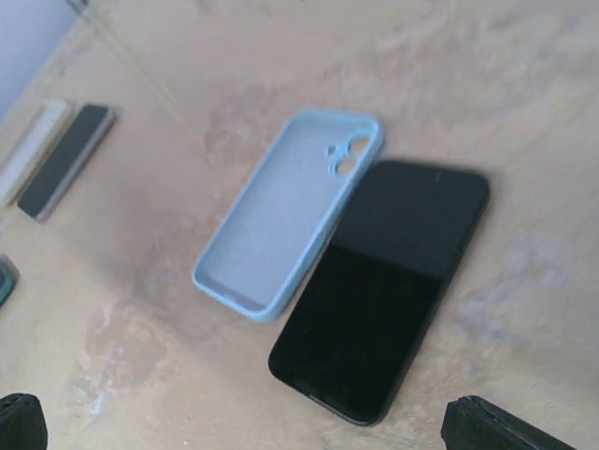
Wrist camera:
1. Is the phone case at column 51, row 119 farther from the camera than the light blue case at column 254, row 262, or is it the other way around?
the phone case
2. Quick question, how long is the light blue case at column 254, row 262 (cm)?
15.4 centimeters
